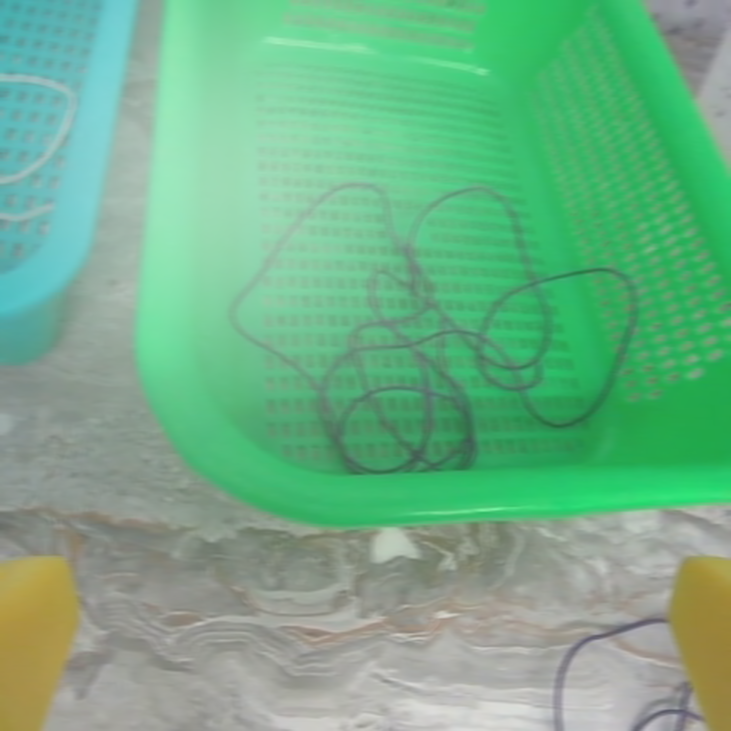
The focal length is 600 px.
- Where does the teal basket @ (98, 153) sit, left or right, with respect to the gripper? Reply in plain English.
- Looks like left.
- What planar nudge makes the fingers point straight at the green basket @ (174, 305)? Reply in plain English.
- You'd go 6.3 cm left and 0.7 cm up.
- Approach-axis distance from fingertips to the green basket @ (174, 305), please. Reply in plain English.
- 11.0 cm in the pointing direction.
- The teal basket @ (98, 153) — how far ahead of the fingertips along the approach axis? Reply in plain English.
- The teal basket @ (98, 153) is 14.2 cm ahead.
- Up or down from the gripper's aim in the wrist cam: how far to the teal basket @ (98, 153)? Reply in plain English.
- That's 5.0 cm up, gripper frame.
